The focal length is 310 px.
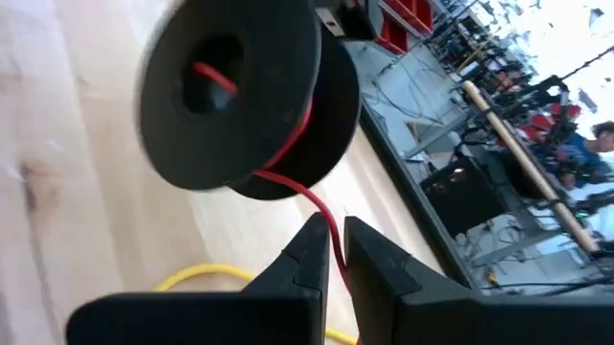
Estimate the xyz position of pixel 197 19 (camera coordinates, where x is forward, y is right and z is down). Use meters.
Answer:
(0.097, -0.035, -0.049)

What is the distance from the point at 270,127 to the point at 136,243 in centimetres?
11.0

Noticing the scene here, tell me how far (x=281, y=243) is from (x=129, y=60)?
162 millimetres

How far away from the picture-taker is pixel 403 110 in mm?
3406

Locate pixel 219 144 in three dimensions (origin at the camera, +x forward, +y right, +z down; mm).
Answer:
(87, -25, -8)

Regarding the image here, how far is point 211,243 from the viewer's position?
17.6 centimetres

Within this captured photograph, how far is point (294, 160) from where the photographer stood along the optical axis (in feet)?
0.343

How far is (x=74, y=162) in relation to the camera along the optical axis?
0.150 metres

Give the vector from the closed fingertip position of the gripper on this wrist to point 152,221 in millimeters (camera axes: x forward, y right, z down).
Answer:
(51, -92, 6)

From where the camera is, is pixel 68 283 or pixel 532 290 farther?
pixel 532 290

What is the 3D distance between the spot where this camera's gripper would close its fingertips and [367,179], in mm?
247

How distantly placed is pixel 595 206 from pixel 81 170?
2727mm

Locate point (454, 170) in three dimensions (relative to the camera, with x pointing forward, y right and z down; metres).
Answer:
(2.282, 1.074, -0.029)

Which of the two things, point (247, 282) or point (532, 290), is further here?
point (532, 290)

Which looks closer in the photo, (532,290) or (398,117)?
(532,290)

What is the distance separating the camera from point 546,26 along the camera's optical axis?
3947mm

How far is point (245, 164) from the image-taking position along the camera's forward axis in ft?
0.274

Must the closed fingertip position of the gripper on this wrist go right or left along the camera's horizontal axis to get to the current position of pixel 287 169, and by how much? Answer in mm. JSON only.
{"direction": "left", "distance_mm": 18}

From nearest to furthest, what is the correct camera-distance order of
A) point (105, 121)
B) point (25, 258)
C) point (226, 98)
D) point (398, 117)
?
point (226, 98), point (25, 258), point (105, 121), point (398, 117)

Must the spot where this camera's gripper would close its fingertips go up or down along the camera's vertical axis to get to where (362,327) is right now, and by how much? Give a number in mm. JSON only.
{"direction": "down", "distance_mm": 22}

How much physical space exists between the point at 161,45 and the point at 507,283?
3.127 meters

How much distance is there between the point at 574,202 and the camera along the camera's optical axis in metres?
1.966

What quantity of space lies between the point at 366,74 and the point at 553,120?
168.9cm

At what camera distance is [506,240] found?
2379 millimetres

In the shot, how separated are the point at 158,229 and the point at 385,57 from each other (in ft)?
13.442

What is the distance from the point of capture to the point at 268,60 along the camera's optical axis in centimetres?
8.4

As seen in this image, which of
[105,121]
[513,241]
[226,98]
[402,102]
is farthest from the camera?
[402,102]
